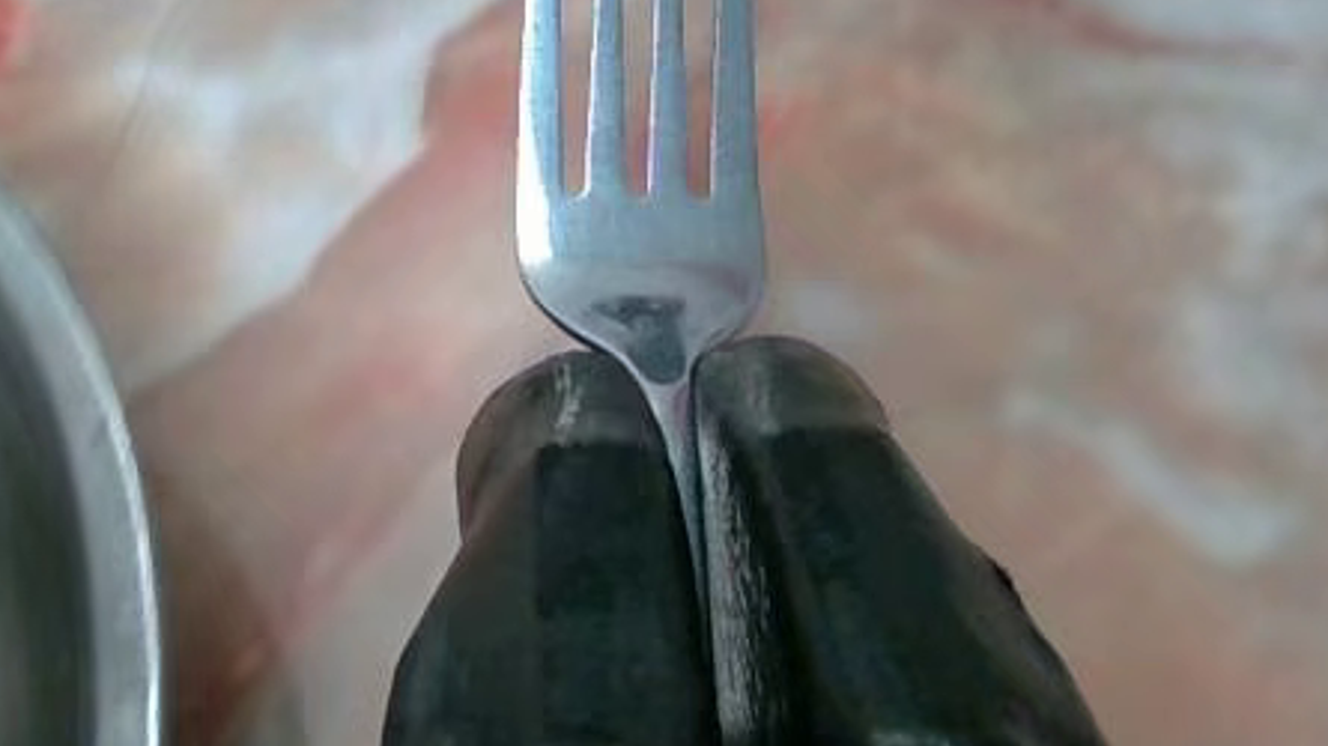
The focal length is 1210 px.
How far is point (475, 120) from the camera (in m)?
0.158
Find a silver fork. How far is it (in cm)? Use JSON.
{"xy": [652, 279], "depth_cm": 12.6}
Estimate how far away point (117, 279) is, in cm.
14.9
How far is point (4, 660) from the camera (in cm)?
12.2
